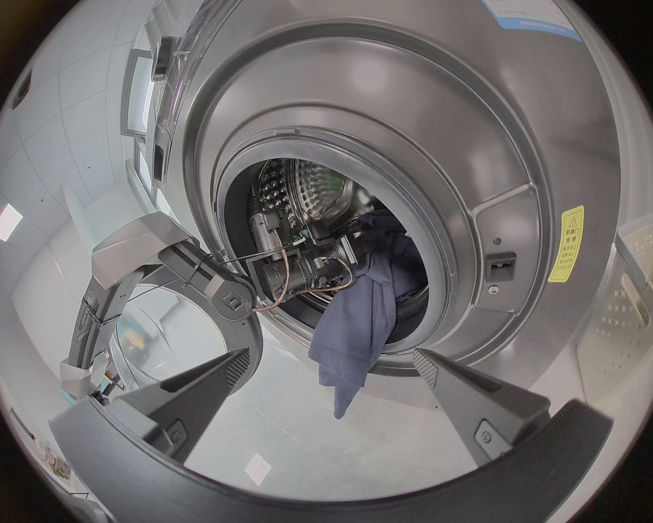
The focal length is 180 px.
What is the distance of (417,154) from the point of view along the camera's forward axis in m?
0.08

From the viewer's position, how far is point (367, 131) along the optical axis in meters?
0.09

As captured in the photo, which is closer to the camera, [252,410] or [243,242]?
[243,242]

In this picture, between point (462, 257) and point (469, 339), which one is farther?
point (469, 339)

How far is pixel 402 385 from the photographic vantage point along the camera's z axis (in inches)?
11.13

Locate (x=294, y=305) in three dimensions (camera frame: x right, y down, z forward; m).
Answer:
(-0.065, 0.087, 0.344)

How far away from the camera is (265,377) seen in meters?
0.69

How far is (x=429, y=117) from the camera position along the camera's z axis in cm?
6.8

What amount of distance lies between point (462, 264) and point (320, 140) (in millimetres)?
128

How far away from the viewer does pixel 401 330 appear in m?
0.23

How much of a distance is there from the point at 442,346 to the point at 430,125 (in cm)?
21.0

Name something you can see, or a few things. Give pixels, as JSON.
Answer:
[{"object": "white tiled wall", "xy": [47, 156]}]

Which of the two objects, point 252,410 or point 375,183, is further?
point 252,410

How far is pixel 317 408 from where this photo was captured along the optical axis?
18.79 inches

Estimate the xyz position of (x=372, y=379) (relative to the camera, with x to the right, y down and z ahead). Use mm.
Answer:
(99, 259, 336)

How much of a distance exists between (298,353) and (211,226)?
1.332ft

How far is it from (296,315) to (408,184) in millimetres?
299

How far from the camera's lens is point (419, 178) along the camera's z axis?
0.301ft
